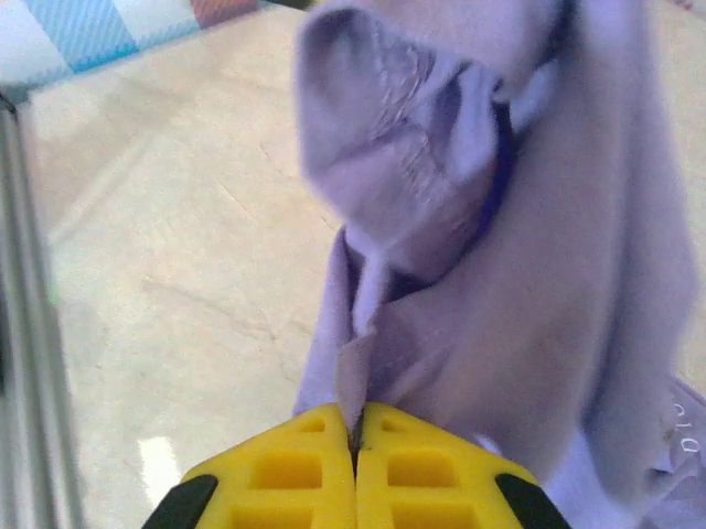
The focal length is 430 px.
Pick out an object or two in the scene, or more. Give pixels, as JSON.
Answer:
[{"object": "t-shirt", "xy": [530, 287]}]

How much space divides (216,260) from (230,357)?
8.7 centimetres

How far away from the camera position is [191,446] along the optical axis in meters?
0.28

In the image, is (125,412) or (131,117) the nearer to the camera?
(125,412)

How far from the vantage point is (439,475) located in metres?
0.07

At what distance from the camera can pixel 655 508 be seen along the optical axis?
0.21 m

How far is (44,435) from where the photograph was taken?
297mm

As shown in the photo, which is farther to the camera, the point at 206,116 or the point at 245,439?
the point at 206,116

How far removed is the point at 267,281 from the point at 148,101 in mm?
282

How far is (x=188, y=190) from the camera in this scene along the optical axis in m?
0.40

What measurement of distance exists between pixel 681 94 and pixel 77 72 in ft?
2.27

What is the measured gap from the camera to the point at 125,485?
0.28 metres

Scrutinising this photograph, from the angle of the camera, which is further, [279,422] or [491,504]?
[279,422]

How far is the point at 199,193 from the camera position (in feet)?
1.31

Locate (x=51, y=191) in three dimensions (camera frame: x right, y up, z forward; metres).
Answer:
(-0.288, 0.073, 0.417)

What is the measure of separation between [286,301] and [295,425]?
0.26m

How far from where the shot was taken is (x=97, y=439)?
11.53 inches

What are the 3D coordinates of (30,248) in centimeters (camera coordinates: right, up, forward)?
(-28.6, 1.6, 38.6)
